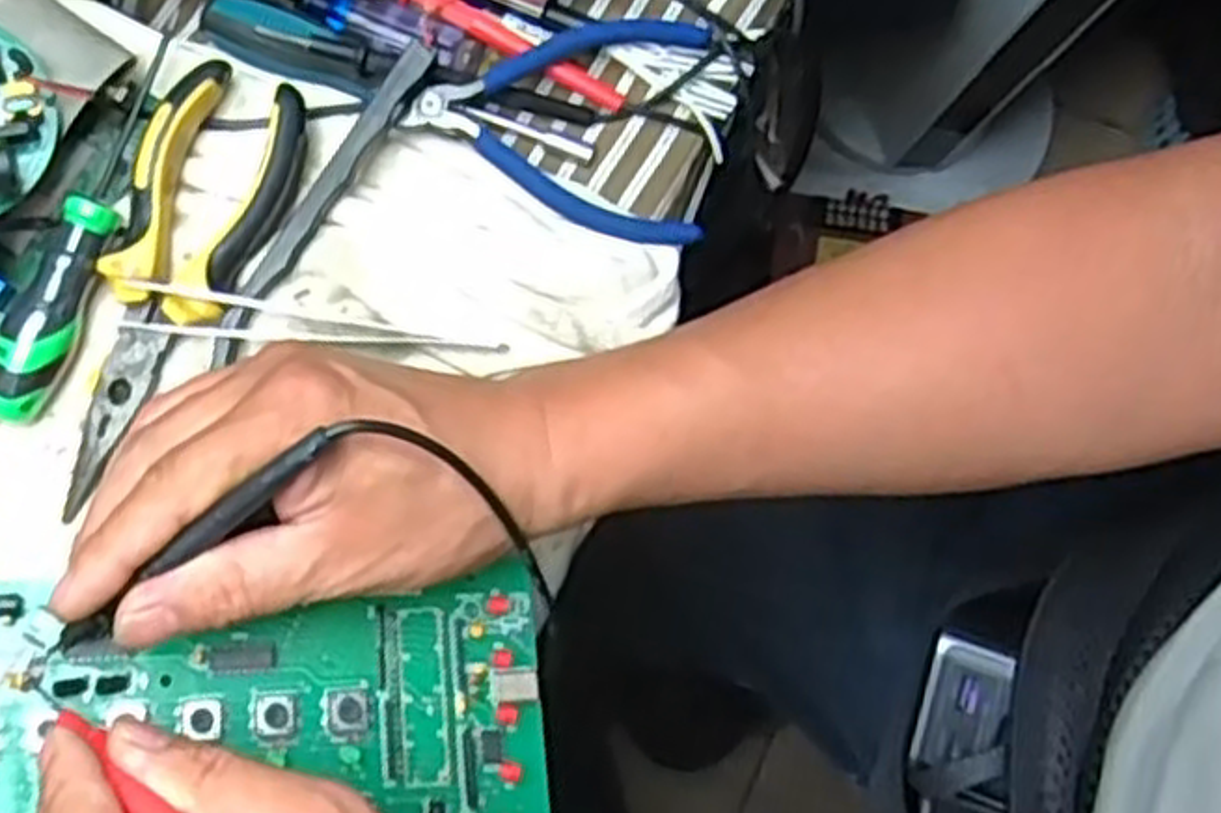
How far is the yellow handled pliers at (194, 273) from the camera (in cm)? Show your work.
Opposite edges: (223, 62), (63, 520)
Actual size across the view ≈ 16.5 cm
Size in pixels = √((223 - 63)² + (520 - 62)²) = 485 px
Focal length ≈ 1220 px
Depth = focal length × actual size / size in pixels = 1220 × 16.5 / 485 = 41.5 cm
